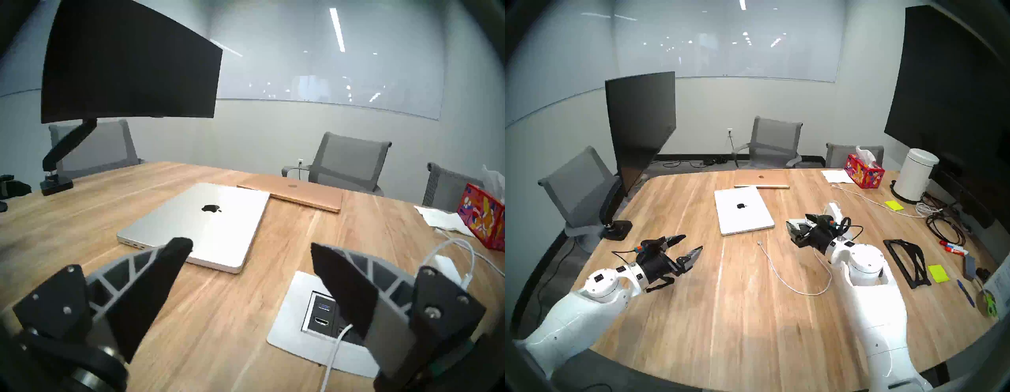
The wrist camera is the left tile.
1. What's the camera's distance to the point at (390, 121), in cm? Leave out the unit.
181.8
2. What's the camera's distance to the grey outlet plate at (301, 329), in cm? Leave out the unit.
19.2
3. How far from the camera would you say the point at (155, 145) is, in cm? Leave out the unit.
212.8
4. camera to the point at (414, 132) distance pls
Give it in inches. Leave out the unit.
67.9
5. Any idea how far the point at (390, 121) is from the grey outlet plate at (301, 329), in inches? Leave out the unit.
91.8
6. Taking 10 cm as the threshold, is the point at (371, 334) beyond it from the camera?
No
